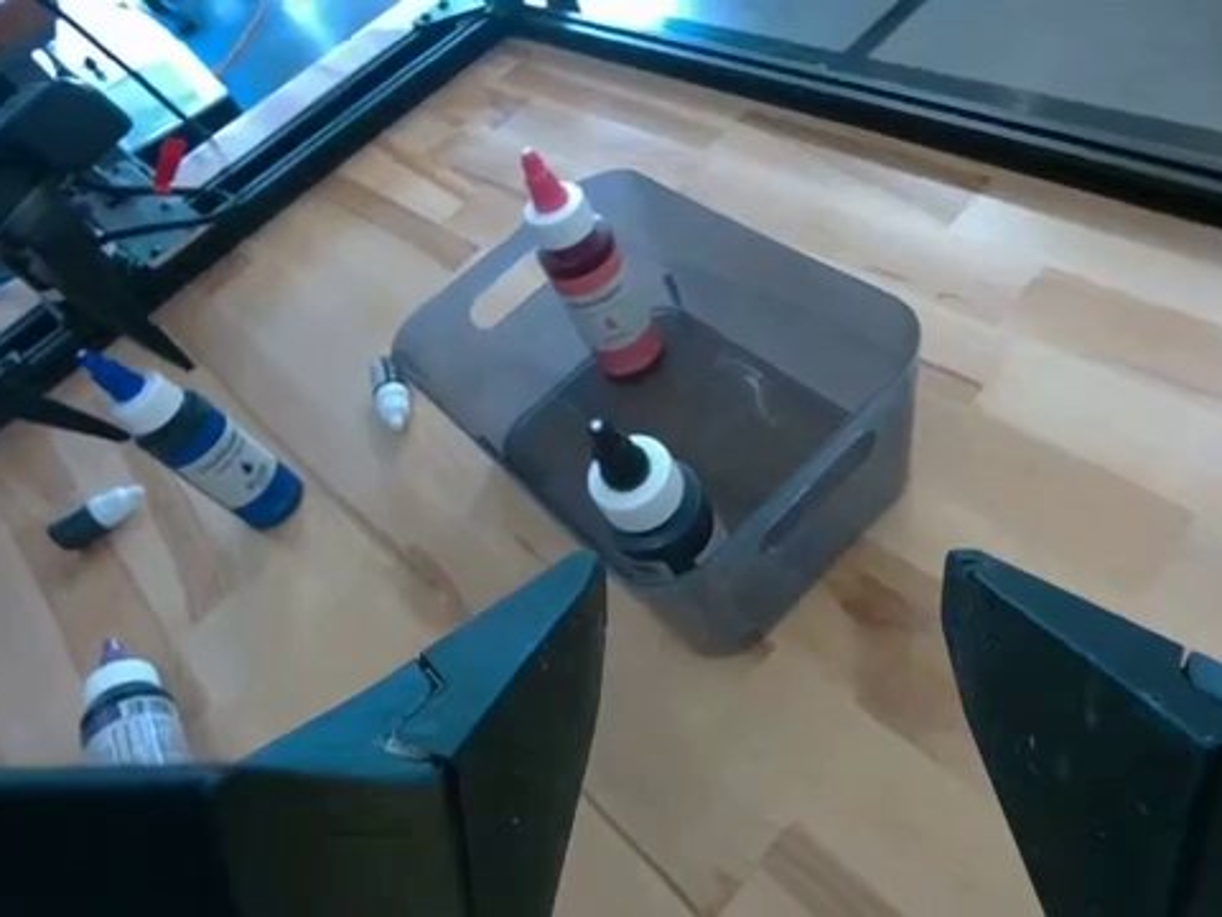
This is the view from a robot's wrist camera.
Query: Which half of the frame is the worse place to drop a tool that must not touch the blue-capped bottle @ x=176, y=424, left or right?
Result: Left
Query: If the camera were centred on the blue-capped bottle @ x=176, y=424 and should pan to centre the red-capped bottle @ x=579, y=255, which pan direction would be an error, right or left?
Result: Left
